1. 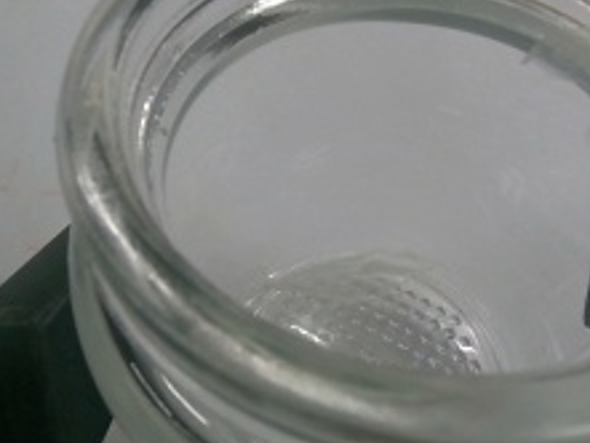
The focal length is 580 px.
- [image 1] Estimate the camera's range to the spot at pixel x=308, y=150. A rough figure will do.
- 21 centimeters.
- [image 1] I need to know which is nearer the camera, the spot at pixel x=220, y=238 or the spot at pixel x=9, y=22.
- The spot at pixel x=220, y=238.
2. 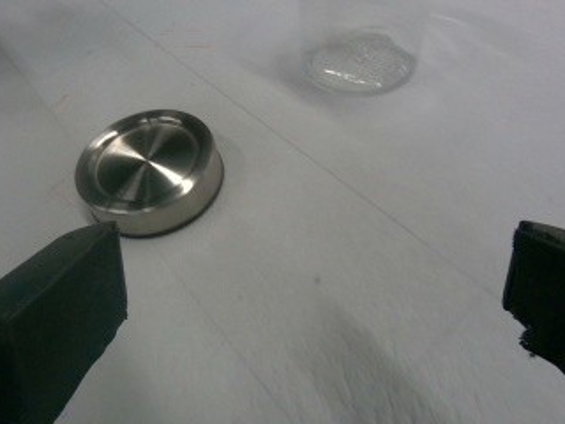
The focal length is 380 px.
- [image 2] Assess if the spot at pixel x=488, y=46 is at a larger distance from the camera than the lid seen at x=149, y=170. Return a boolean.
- True
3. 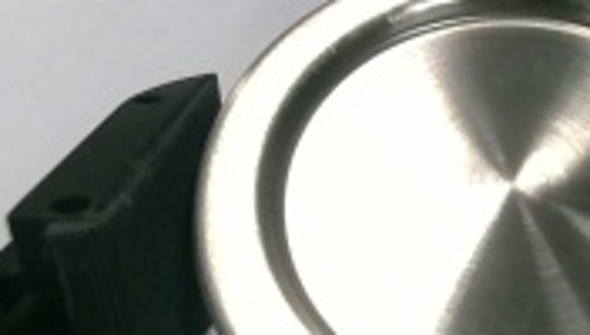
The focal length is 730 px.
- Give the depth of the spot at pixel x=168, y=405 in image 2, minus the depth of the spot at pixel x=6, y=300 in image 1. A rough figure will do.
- 7 centimeters.
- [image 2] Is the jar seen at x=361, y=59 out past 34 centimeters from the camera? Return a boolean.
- False
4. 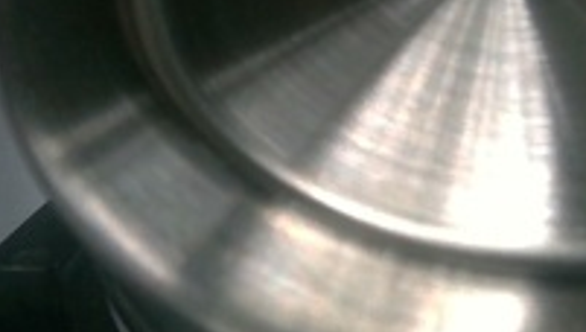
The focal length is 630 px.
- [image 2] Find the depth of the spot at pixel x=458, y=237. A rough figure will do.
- 17 centimeters.
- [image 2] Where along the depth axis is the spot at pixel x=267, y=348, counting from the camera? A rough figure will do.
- 15 centimeters.
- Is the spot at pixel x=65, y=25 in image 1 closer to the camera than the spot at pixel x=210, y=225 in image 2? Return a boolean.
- False
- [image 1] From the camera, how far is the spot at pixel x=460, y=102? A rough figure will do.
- 22 centimeters.
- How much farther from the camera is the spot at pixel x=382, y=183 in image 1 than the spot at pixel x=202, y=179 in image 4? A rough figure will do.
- 15 centimeters.
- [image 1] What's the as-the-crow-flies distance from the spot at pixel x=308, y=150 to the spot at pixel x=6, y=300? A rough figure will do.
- 15 centimeters.
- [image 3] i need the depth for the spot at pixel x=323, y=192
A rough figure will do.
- 9 centimeters.
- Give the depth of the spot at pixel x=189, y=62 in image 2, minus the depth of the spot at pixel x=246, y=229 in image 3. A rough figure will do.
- 18 centimeters.
